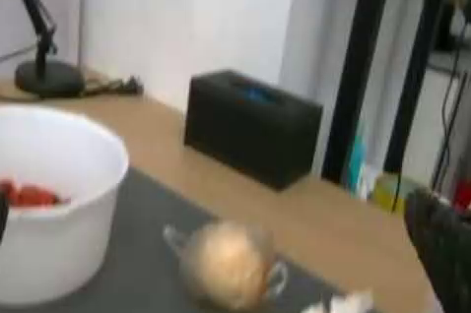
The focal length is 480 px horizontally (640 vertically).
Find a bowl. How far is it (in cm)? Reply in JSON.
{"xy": [52, 252], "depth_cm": 45.0}
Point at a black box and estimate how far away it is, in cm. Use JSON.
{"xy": [252, 126], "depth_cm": 79.6}
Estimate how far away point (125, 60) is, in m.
1.157
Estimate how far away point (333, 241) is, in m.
0.663
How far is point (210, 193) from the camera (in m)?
0.741
